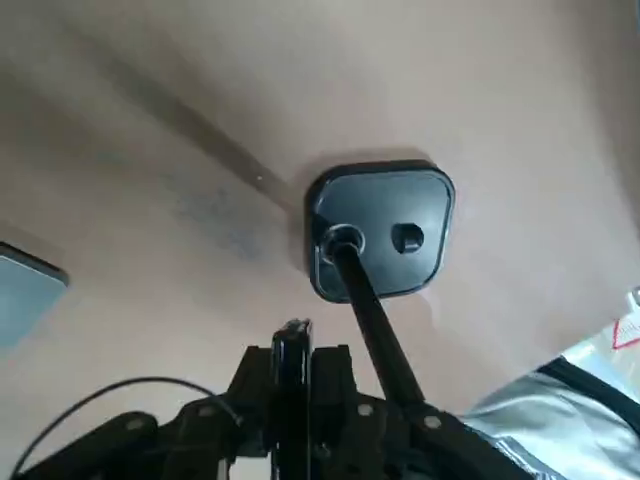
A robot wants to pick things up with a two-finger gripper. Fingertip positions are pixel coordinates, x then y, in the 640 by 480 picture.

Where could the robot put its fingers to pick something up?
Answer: [[357, 370], [419, 360]]

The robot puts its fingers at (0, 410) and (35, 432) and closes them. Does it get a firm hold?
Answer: No

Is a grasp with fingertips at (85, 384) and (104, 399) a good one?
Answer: Yes

